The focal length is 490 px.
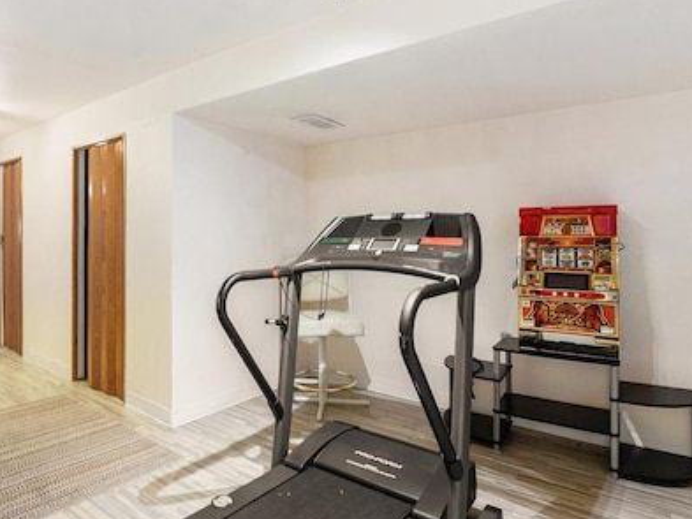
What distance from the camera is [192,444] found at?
320cm

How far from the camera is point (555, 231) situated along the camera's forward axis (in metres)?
3.29

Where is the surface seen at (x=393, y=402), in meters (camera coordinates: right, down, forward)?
(0.36, 1.16, 4.20)

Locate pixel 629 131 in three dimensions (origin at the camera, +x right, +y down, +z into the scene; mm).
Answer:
(1783, -840, 3354)

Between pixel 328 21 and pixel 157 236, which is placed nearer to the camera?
pixel 328 21

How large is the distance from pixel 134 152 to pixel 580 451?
148 inches

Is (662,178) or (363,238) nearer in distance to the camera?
(363,238)

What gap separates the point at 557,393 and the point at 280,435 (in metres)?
2.12

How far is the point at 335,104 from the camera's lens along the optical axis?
3214 mm

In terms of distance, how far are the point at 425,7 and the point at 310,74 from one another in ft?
2.27

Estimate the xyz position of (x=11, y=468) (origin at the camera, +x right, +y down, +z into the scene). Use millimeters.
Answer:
(-1973, 1233, 2695)

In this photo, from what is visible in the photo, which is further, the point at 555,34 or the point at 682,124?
the point at 682,124

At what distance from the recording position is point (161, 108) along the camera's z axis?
3369 millimetres

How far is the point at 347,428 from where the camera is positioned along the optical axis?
9.02 ft

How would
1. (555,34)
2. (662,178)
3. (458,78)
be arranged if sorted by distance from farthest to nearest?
(662,178) > (458,78) > (555,34)

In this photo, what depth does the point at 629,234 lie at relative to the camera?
3396 mm

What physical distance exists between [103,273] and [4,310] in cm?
225

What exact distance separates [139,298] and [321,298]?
1443 mm

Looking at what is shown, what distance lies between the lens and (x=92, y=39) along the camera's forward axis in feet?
8.59

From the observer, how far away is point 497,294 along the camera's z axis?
3.81 meters

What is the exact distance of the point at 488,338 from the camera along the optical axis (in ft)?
12.7

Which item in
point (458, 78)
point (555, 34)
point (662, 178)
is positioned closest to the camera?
point (555, 34)

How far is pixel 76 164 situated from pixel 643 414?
474cm
